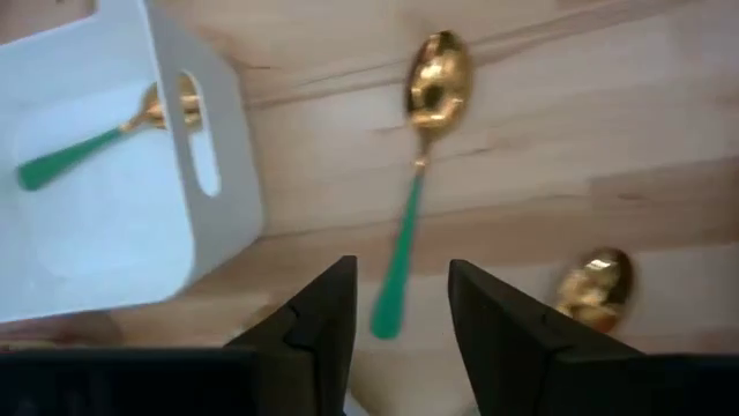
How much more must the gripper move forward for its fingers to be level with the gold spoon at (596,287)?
Still 7.7 centimeters.

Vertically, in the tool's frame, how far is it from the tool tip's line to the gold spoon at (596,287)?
5.3 centimeters down.

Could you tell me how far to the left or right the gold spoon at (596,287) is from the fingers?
11.1 centimeters to the right, more or less.

